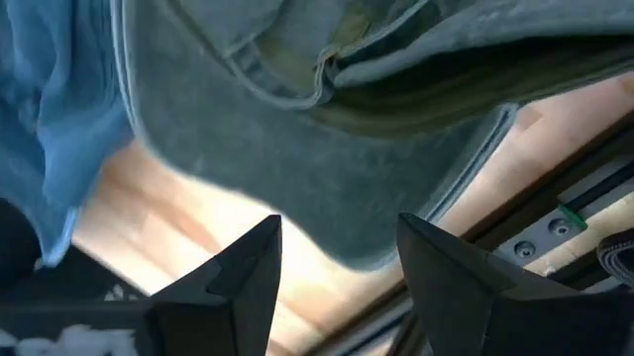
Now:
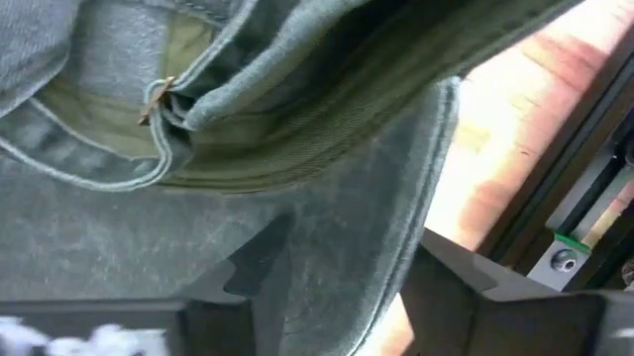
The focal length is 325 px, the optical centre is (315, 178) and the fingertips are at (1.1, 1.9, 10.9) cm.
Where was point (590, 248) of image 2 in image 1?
[588, 227]
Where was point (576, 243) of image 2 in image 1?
[577, 219]
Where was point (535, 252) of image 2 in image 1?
[539, 214]
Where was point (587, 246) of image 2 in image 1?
[587, 224]
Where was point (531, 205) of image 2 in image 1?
[556, 183]
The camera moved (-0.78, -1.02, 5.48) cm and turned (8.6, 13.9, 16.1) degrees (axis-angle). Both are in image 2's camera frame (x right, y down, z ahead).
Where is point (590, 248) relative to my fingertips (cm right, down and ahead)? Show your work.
Same point in image 1: (588, 227)
Lens distortion: small
With the camera's turn undone = (588, 227) rotated by (-8.6, -13.9, -16.1) degrees = (487, 208)
Parallax in x = 487 − 590 = -103 px
Pixels from centre = 487 − 315 = 172 px
Depth = (focal length × move right − pixels from centre × move ahead) ÷ parallax = (325 × (-0.78) − 172 × 5.48) ÷ (-103) = (-253.5 − 942.56) ÷ (-103) = -1196.06 ÷ (-103) = 11.6 cm
Right of the camera ≈ 10.0 cm
Down from the camera ≈ 2.6 cm
From the fingertips = (right, down, depth) − fingertips = (10.0, 2.6, 11.6) − (1.1, 1.9, 10.9) = (8.9, 0.7, 0.7) cm
Between the fingers? no
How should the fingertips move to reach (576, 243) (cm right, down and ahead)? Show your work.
Same point in image 1: (577, 219)
Lens distortion: small
With the camera's turn undone = (577, 219) rotated by (-8.6, -13.9, -16.1) degrees = (476, 204)
Parallax in x = 476 − 576 = -100 px
Pixels from centre = 476 − 315 = 161 px
Depth = (focal length × move right − pixels from centre × move ahead) ÷ parallax = (325 × (-0.78) − 161 × 5.48) ÷ (-100) = (-253.5 − 882.28) ÷ (-100) = -1135.78 ÷ (-100) = 11.4 cm
Right of the camera = (x − centre x) × depth ÷ focal length = (576 − 315) × 11.4 ÷ 325 = 9.2 cm
Down from the camera = (y − centre y) × depth ÷ focal length = (243 − 178) × 11.4 ÷ 325 = 2.3 cm
From the fingertips = (right, down, depth) − fingertips = (9.2, 2.3, 11.4) − (1.1, 1.9, 10.9) = (8.1, 0.4, 0.5) cm
Between the fingers? no
